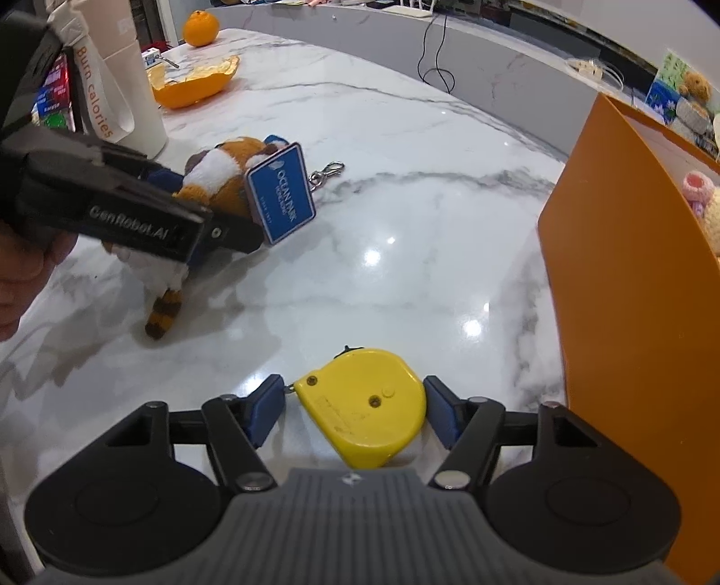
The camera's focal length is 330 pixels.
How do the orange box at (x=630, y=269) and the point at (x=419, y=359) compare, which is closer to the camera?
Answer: the orange box at (x=630, y=269)
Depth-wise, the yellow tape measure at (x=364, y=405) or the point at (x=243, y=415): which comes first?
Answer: the point at (x=243, y=415)
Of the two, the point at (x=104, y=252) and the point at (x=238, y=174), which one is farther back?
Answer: the point at (x=104, y=252)
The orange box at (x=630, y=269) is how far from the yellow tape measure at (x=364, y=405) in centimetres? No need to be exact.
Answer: 13 centimetres
